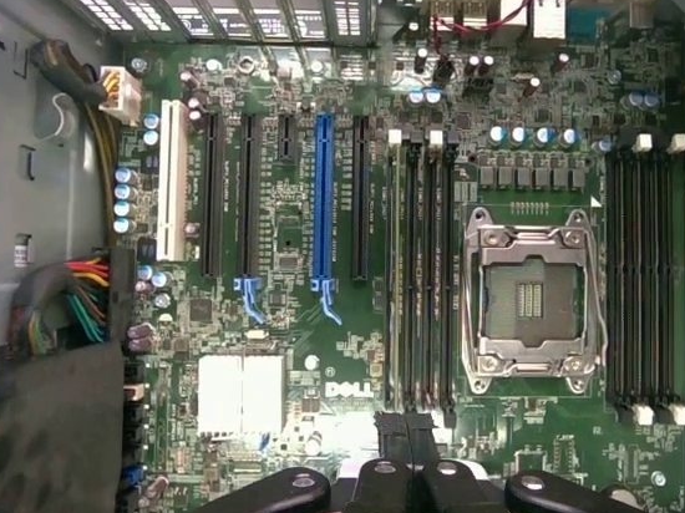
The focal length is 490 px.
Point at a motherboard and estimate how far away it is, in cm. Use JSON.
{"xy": [402, 225], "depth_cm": 27.5}
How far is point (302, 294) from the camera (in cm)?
27.3
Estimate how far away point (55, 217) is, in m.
0.232
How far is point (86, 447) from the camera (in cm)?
21.4
